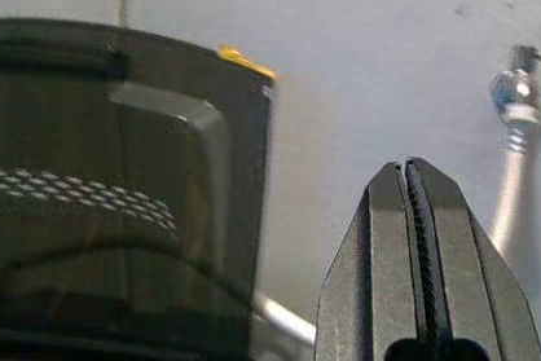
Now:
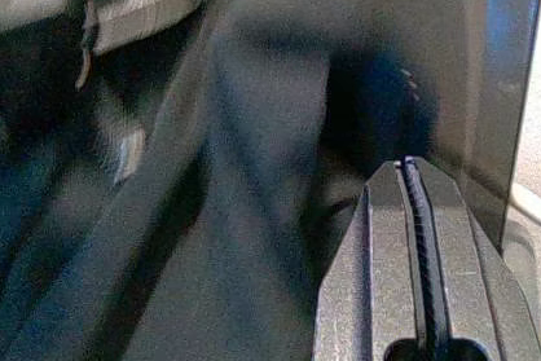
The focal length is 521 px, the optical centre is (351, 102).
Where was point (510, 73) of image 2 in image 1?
[249, 201]
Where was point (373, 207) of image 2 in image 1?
on the gripper
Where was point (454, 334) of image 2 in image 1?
on the gripper
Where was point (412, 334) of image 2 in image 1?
on the gripper
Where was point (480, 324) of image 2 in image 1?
on the gripper
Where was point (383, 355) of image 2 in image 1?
on the gripper
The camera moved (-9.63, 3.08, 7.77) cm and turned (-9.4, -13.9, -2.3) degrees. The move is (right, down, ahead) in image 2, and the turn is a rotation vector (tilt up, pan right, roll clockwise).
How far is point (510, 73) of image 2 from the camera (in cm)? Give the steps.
Match in image 1: (249, 201)
Lens distortion: small
Without the rotation = (249, 201) rotated by (9.4, 13.9, 2.3) degrees = (376, 111)
Parallax in x = 376 - 510 = -134 px
Pixels from centre = 376 - 351 = 25 px
Depth = (focal length * move right - pixels from centre * move ahead) / parallax = (521 * (-9.63) - 25 * 7.77) / (-134) = (-5017.23 - 194.25) / (-134) = -5211.48 / (-134) = 38.9 cm
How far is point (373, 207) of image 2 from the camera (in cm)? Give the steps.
Match in image 1: it moves with the camera, so can't triangulate
Estimated depth ≈ 8.7 cm
